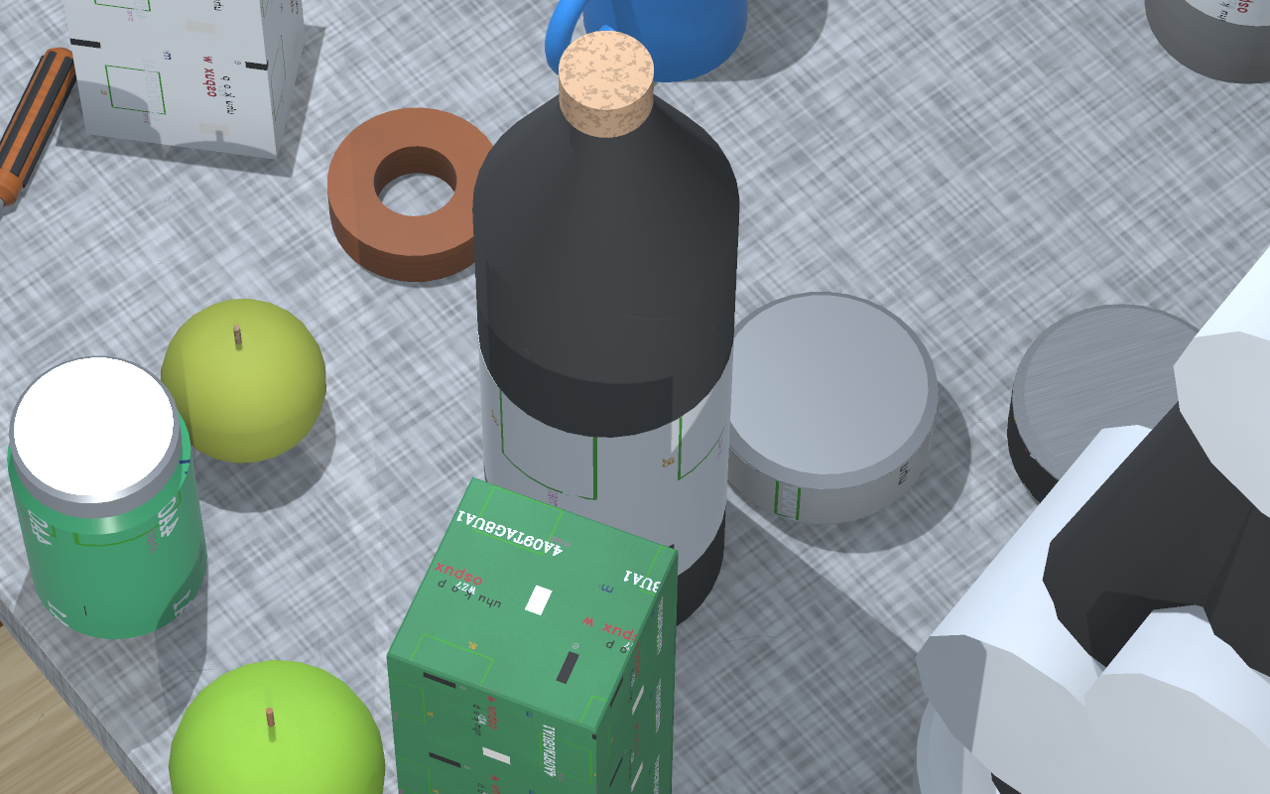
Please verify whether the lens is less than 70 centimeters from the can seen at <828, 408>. no
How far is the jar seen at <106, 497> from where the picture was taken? That's 163 centimeters.
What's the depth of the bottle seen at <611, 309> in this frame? Its depth is about 152 centimeters.
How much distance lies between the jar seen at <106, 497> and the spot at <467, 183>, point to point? Just about 24 centimeters.
